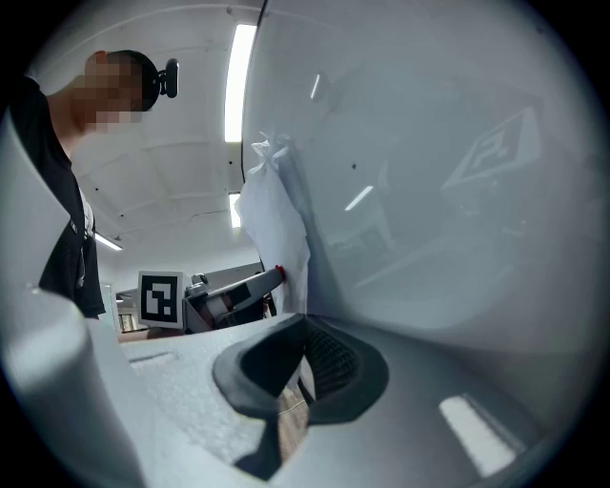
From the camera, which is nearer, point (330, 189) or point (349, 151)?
point (349, 151)

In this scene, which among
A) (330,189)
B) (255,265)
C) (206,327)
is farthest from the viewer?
(255,265)

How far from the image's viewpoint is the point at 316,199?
0.309 ft

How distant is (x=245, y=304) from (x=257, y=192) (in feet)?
0.525

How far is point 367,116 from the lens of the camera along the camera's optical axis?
44 mm

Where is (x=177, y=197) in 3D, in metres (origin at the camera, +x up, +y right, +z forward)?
(1.054, -3.025, 2.662)

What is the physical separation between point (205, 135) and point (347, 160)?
3374mm

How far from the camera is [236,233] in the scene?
410.8 cm

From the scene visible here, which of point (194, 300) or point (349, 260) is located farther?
point (194, 300)

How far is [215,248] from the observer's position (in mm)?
4056

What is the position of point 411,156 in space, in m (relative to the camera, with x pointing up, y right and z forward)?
(0.027, 0.033, 0.035)

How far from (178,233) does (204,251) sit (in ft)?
3.082

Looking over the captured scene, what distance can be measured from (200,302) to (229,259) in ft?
16.177

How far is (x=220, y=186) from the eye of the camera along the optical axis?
9.729 ft

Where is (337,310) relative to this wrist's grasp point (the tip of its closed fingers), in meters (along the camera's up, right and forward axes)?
(0.002, 0.031, -0.006)

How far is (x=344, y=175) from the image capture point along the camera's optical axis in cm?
6.5

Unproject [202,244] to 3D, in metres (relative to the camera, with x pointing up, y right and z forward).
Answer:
(-0.068, -3.112, 3.807)

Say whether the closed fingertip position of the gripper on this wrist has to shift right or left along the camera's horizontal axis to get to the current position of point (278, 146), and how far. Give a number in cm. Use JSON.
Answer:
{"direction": "left", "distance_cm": 2.2}

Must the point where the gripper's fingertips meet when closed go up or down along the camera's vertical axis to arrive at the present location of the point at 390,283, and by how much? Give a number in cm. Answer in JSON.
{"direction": "up", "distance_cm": 3.6}

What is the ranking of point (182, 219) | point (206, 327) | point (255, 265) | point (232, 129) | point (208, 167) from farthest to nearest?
point (255, 265)
point (182, 219)
point (208, 167)
point (232, 129)
point (206, 327)

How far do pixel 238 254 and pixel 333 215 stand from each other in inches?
193.17

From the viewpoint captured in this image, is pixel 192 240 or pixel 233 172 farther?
pixel 192 240

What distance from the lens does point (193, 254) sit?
3860 millimetres

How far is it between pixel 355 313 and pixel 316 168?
10.0 centimetres

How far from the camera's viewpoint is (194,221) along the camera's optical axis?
3.325m

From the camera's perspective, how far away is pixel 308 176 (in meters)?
0.097

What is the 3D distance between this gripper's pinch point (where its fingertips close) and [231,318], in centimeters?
16.1
